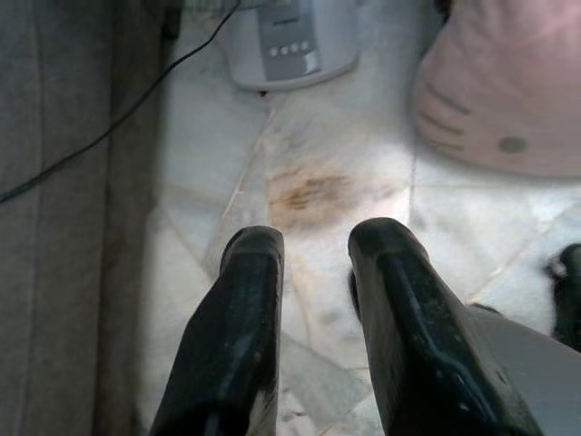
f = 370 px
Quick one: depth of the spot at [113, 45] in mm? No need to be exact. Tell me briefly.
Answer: 453 millimeters from the camera.
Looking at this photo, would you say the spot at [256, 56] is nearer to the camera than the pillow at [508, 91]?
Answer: No
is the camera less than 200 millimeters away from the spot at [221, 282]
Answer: Yes
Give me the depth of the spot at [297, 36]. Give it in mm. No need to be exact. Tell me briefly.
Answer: Looks like 608 millimeters.
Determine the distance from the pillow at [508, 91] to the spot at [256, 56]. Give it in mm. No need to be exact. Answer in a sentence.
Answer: It comes to 397 millimeters.
